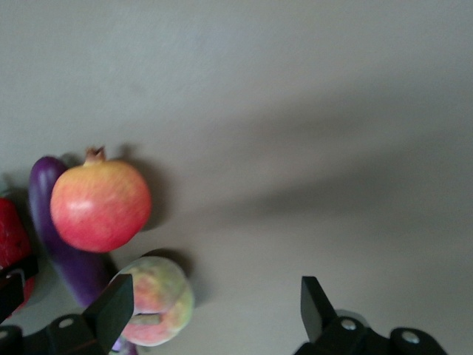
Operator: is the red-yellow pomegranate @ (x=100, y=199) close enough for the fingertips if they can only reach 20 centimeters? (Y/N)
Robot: Y
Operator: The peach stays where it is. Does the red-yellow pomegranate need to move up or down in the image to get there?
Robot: Down
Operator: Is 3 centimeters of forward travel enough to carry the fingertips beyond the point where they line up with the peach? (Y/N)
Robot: N
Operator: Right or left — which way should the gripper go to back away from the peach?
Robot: Right
